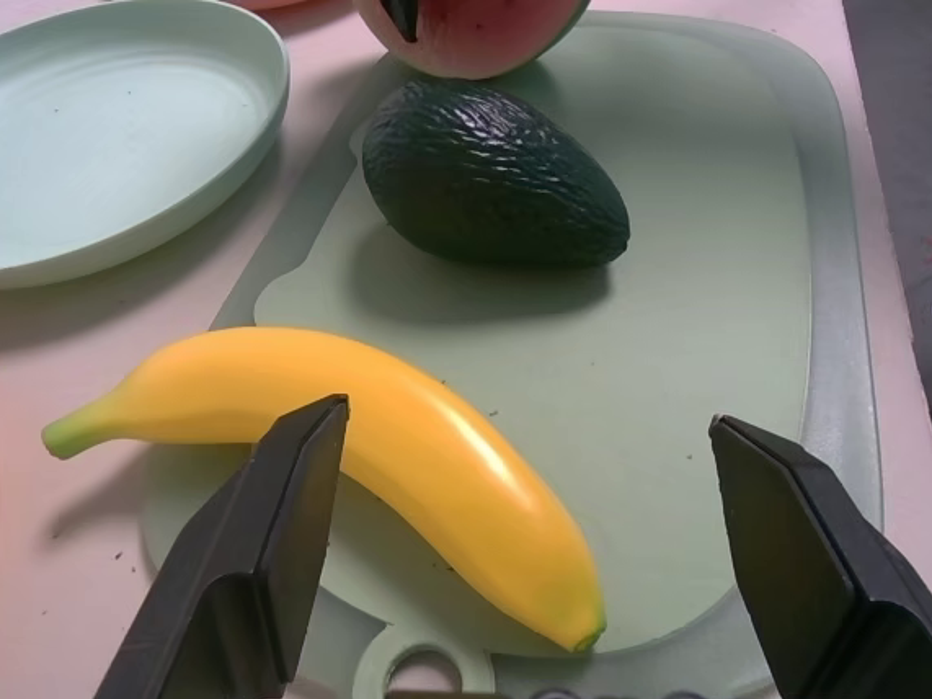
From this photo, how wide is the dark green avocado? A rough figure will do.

6 cm

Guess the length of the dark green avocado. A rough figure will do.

9 cm

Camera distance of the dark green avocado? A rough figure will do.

21 cm

